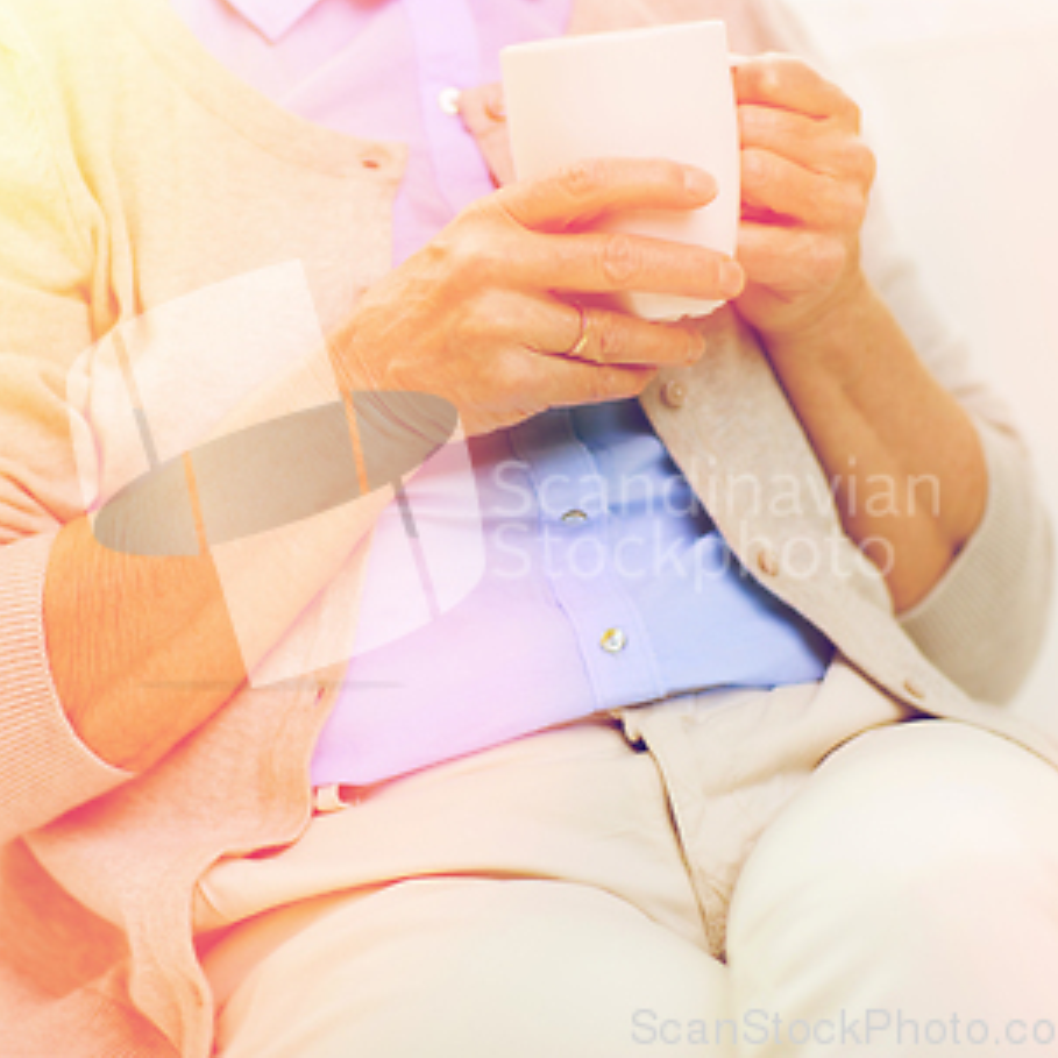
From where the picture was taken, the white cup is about 23.7 inches away.
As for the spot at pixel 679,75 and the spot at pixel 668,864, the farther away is the spot at pixel 668,864.
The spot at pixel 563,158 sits 24.3 inches from the camera.
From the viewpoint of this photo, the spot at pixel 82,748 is 26.3 inches away.
